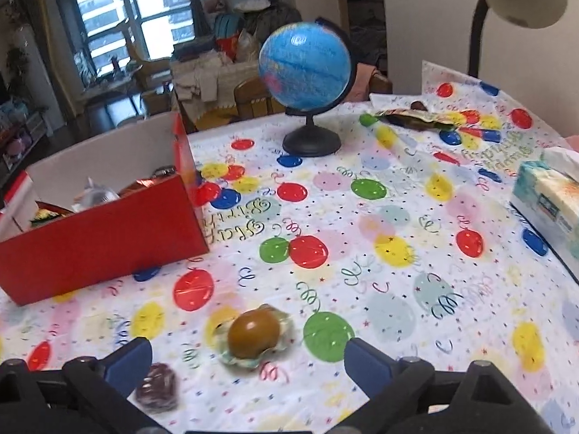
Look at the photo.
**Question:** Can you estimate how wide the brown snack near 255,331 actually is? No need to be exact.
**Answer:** 0.05 meters

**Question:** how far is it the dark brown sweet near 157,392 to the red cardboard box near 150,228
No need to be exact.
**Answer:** 0.16 meters

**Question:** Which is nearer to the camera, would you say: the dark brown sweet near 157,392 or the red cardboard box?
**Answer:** the dark brown sweet

